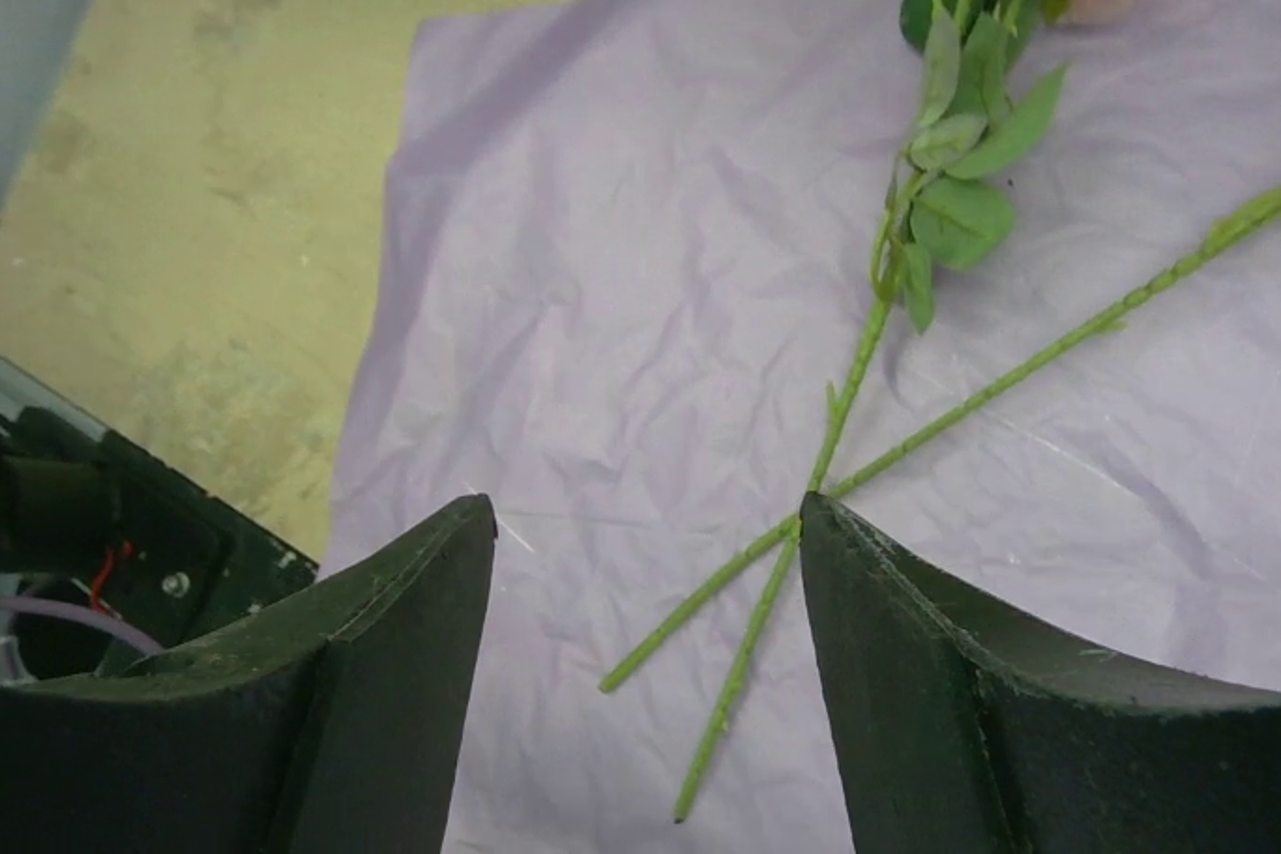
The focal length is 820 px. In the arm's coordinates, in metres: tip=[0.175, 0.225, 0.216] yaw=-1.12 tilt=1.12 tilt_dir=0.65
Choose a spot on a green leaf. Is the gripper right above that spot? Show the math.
Green leaf: at (1010, 141)
Going straight down, the gripper lands at: (830, 603)
Gap right in the picture ≈ 0.083 m
Gap up in the picture ≈ 0.151 m
Picture right, in the arm's axes = (cos(yaw), sin(yaw)) = (cos(-1.12), sin(-1.12)) = (0.436, -0.900)
Picture up, in the arm's axes = (-sin(yaw), cos(yaw)) = (0.900, 0.436)
Move = gap right · picture right + gap up · picture up = 0.083 · (0.436, -0.900) + 0.151 · (0.900, 0.436) = (0.172, -0.009) m
Goal = tip + move = (0.175, 0.225) + (0.172, -0.009) = (0.347, 0.216) m
Length of the move = √(0.172² + (-0.009)²) = 0.172 m
Lined up (within 0.02 m)? 0.172 ≥ 0.02, so no
